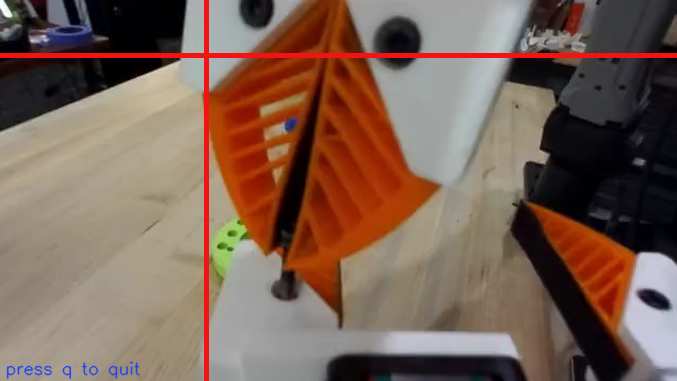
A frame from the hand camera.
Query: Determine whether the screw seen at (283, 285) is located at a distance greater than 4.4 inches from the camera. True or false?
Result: True
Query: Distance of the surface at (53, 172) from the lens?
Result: Around 18.4 inches
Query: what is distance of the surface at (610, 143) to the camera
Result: Around 15.8 inches
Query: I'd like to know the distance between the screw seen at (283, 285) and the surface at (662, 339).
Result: Around 5.0 inches
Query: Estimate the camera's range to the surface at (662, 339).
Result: Around 4.6 inches
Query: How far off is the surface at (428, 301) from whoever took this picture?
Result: Around 14.0 inches
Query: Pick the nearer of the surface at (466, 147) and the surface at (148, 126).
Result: The surface at (466, 147)
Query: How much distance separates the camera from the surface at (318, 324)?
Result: Around 5.7 inches
